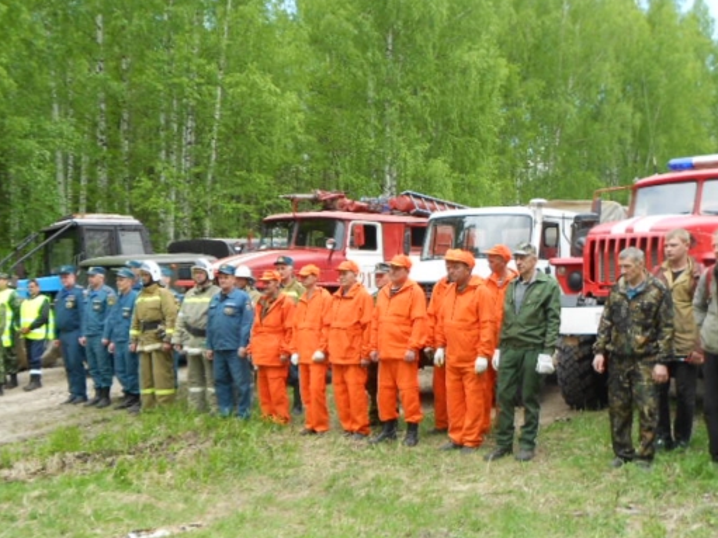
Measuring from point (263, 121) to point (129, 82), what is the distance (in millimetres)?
3271

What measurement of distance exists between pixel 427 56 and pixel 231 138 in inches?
221

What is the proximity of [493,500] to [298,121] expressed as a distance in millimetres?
14790

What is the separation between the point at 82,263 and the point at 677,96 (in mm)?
24412

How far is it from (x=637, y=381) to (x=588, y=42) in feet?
80.6

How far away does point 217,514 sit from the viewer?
5.85 meters

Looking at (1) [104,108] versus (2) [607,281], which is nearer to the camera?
(2) [607,281]

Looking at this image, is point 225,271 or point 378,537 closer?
point 378,537

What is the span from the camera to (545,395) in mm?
10037

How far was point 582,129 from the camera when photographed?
28.6 m

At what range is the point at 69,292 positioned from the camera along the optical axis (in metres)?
11.1

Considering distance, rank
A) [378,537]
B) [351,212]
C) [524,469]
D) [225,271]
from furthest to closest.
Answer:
[351,212], [225,271], [524,469], [378,537]

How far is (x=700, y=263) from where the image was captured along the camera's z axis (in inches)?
300

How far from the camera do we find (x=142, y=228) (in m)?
15.4

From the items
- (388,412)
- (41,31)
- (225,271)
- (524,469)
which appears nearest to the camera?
(524,469)

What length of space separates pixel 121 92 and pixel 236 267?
10353mm

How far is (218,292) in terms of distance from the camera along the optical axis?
362 inches

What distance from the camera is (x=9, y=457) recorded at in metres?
7.47

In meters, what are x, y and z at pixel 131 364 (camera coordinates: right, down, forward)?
(-2.73, 1.15, 10.17)

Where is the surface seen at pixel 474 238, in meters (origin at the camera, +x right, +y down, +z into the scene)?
(1.47, -0.39, 10.72)

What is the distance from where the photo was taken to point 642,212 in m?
9.42

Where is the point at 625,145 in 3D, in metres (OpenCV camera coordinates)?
(9.64, -4.45, 30.40)

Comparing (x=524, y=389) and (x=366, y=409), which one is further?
(x=366, y=409)
